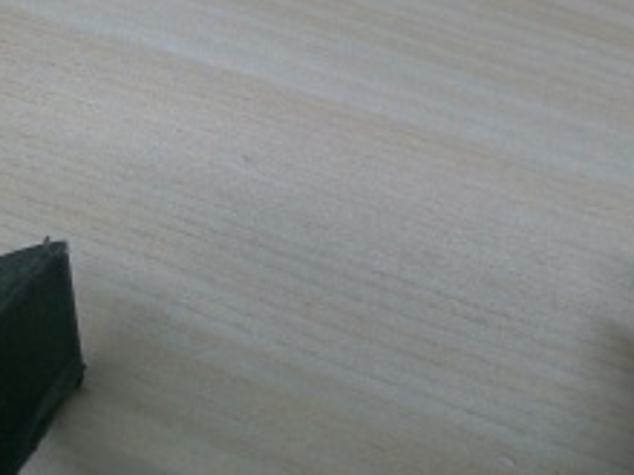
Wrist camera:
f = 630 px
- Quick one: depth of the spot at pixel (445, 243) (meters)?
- Approx. 0.109m
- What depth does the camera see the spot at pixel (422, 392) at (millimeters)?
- Approx. 98mm
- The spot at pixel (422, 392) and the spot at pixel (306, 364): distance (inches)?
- Approx. 0.7in
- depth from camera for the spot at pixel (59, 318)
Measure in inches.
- Approx. 3.1in
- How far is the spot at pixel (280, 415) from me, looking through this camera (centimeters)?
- Approx. 9.6cm
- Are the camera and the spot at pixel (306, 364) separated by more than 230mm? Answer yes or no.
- No
